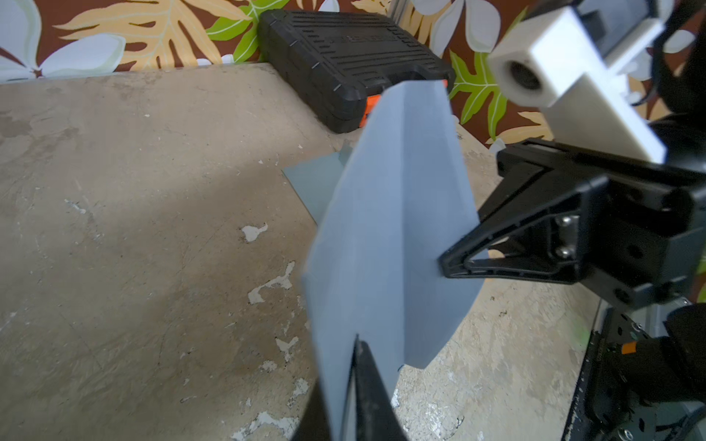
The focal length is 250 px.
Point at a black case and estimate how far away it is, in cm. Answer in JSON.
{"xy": [342, 57], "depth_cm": 44.3}
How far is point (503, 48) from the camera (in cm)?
12.1
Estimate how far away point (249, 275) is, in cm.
26.9
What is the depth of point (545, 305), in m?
0.371
